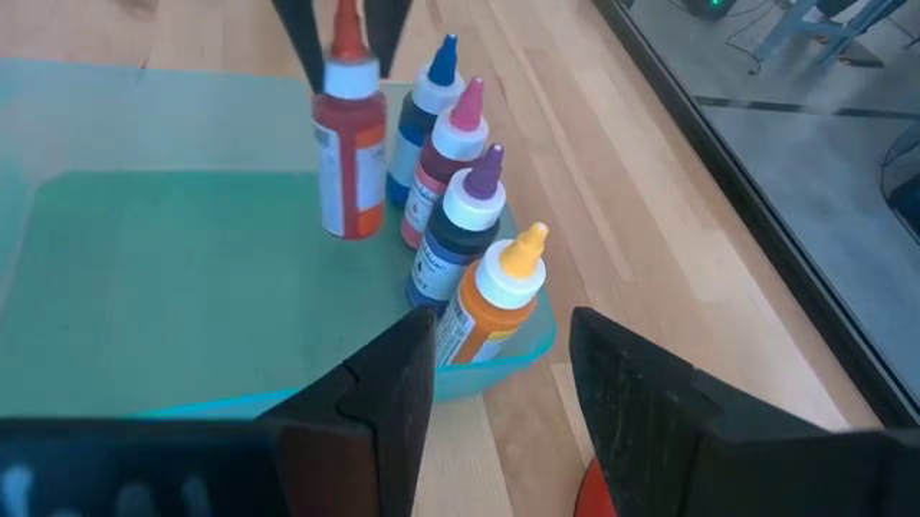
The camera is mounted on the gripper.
> To crop this photo so the orange bottle at <490, 309> is cut out but the red bottle at <350, 105> stays in, which side should be trimmed: right or left?
right
> If the items were listed from top to bottom as they appear in the image, would the orange bottle at <490, 309> come before the orange cap at <350, 50>?
no
> In the camera image, is it false that the orange cap at <350, 50> isn't on the orange bottle at <490, 309>'s right?
no
